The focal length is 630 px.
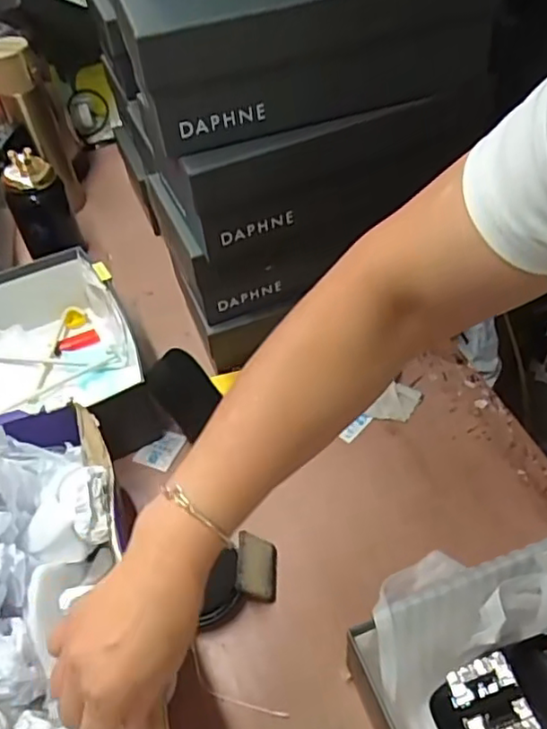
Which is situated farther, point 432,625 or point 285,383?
point 432,625

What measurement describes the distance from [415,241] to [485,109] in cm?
34.2

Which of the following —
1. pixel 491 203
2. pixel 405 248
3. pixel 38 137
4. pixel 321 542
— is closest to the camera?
pixel 491 203

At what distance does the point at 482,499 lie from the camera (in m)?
0.632

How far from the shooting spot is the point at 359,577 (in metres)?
0.591

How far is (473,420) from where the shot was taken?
0.694m

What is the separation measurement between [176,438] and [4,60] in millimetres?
536

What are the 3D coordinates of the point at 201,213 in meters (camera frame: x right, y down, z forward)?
(-0.062, -0.128, 0.562)

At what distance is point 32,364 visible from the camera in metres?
0.758

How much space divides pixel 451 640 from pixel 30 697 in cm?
31.5

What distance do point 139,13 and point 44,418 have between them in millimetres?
368

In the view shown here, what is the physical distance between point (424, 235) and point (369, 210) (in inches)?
12.03

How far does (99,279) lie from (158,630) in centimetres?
49.6

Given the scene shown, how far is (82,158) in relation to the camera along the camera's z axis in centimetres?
104.4

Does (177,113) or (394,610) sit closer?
(394,610)

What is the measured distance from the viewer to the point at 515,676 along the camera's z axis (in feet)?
1.533

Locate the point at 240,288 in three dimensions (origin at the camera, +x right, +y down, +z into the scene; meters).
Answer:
(-0.034, -0.077, 0.667)

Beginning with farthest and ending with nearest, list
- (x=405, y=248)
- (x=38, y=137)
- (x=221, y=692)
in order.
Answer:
(x=38, y=137)
(x=221, y=692)
(x=405, y=248)

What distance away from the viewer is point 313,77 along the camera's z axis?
0.538 meters

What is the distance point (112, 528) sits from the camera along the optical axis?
0.481 m

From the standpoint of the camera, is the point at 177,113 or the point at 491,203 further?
the point at 177,113

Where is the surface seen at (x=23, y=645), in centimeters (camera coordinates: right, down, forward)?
(-17.0, 19.1, 41.8)

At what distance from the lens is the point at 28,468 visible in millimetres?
541
